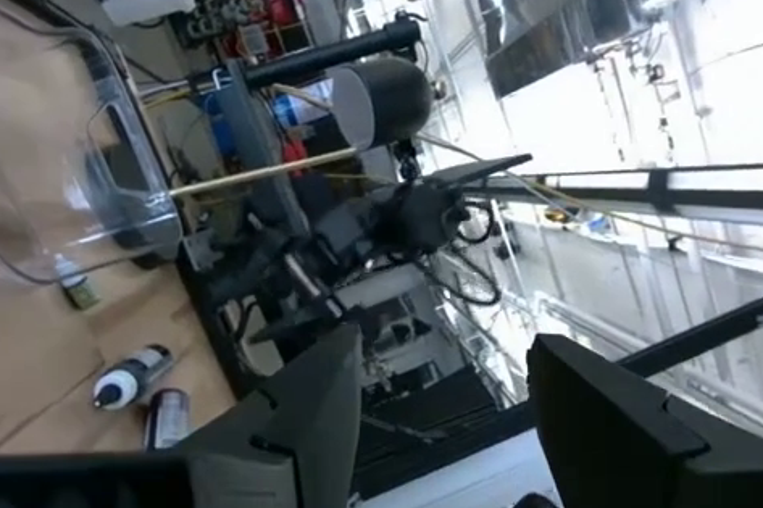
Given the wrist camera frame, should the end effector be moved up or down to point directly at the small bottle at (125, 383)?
down
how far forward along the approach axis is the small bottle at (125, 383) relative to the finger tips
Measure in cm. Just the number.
25.9
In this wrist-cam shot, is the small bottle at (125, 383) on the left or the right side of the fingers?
left
